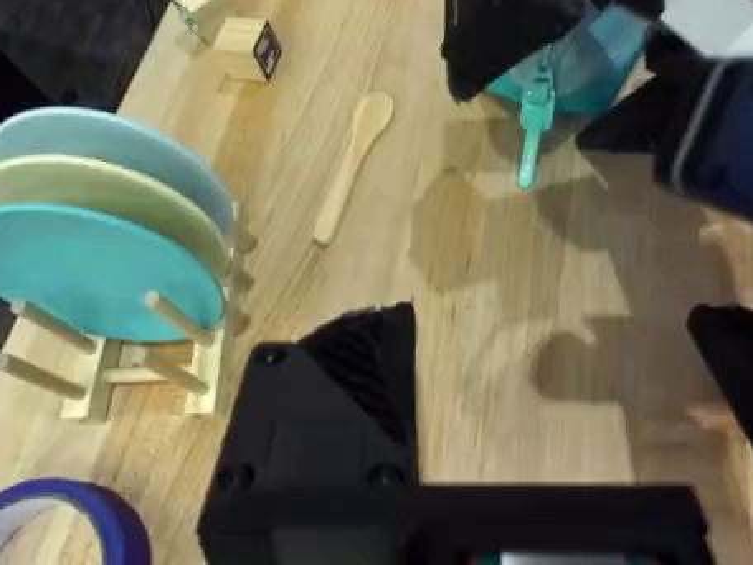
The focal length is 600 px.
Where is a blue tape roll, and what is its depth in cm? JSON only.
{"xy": [35, 524], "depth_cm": 30.7}
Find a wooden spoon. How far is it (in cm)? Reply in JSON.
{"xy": [349, 167], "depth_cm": 37.1}
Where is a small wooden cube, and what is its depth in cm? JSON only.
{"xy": [245, 45], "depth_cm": 39.2}
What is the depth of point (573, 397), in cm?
29.9
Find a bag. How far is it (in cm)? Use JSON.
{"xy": [596, 60], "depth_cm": 32.7}
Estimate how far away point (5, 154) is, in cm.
27.6
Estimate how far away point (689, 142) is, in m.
0.115
